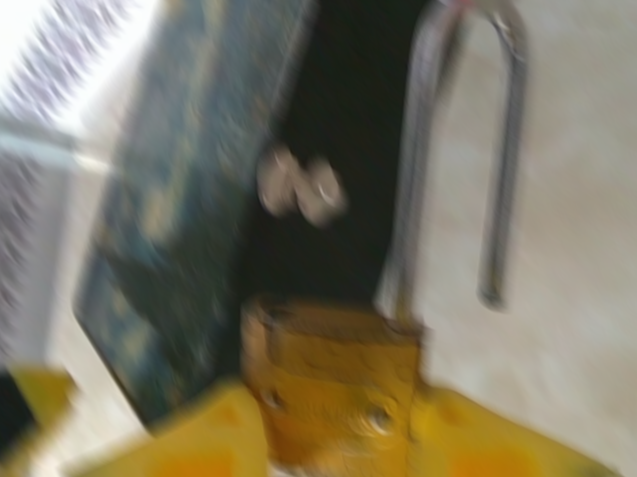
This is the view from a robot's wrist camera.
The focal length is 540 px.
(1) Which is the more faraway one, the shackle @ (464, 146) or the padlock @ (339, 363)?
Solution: the shackle
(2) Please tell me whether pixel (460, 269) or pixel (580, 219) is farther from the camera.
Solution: pixel (460, 269)
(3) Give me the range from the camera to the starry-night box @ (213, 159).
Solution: about 0.233 m
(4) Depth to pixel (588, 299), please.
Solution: about 0.185 m
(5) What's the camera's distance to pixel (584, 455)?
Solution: about 0.069 m
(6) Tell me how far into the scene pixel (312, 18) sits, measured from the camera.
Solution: about 0.198 m
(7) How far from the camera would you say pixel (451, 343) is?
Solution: about 0.225 m
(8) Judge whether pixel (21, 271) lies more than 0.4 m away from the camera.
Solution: yes
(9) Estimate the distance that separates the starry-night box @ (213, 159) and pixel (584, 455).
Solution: about 0.193 m
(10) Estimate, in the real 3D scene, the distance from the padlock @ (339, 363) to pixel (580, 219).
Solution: about 0.144 m
